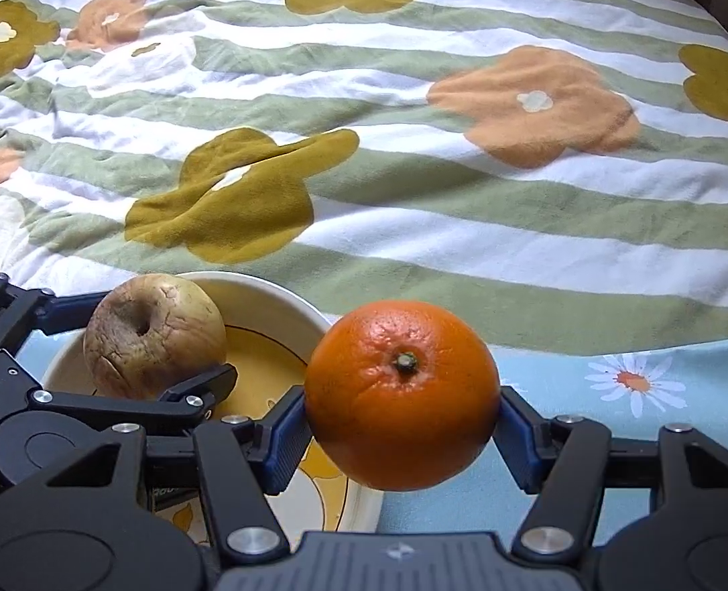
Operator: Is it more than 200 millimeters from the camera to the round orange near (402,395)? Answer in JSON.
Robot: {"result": false}
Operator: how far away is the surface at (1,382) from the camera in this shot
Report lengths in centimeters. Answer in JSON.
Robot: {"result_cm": 14.2}
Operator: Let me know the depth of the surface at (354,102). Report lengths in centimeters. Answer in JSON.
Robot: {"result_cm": 64.7}
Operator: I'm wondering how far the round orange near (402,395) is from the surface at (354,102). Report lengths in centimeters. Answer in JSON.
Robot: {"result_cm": 60.6}
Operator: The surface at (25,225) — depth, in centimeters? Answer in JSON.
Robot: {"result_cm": 62.1}
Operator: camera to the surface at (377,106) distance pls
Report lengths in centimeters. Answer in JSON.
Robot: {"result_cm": 64.1}
